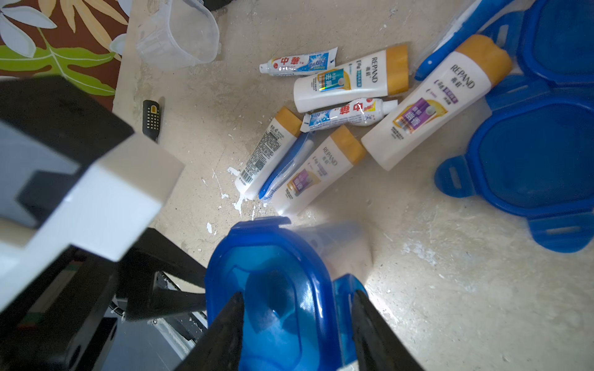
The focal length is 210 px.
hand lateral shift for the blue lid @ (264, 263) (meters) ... 0.016 left
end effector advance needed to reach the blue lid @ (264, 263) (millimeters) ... 14
